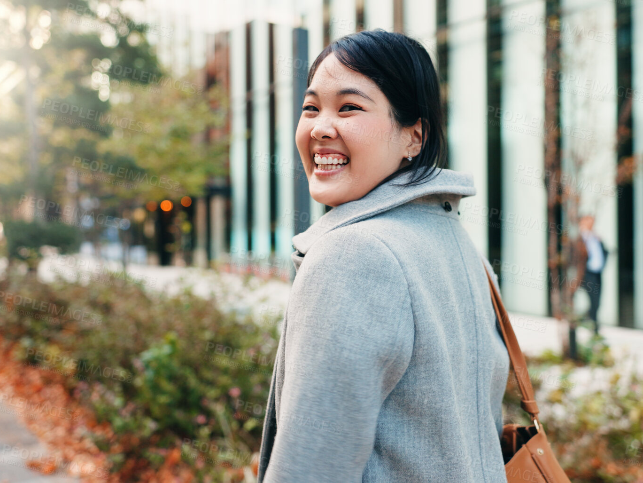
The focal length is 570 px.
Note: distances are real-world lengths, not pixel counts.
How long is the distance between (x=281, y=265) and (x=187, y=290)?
7.91m

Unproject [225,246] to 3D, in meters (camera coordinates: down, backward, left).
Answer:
(0.20, -21.92, 3.68)

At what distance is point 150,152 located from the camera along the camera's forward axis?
18740mm

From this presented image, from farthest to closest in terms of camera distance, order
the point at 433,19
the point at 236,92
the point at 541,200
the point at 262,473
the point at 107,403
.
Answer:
the point at 236,92, the point at 433,19, the point at 541,200, the point at 107,403, the point at 262,473

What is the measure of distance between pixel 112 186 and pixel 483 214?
12680 mm

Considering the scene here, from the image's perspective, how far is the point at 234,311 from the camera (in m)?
5.37

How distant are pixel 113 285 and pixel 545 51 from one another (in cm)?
717

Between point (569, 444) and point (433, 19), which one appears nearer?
point (569, 444)

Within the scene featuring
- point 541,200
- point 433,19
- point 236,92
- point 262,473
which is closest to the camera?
point 262,473

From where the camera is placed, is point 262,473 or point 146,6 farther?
point 146,6

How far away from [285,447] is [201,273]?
5.74m

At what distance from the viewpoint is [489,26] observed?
10.2 meters

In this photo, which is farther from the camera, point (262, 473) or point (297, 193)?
point (297, 193)

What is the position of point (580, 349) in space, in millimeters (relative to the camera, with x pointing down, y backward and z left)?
(1258, -6547, -3014)

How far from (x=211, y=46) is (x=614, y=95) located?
680 inches

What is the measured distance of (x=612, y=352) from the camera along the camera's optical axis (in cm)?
633

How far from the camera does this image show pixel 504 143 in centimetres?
1033

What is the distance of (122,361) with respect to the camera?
492 centimetres

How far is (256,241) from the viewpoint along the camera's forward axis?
1993 cm

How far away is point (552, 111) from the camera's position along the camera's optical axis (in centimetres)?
826

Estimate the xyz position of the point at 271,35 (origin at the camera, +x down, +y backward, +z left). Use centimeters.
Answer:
(-678, -1876, 165)

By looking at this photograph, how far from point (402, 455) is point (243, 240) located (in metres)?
19.9

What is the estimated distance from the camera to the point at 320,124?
118 cm
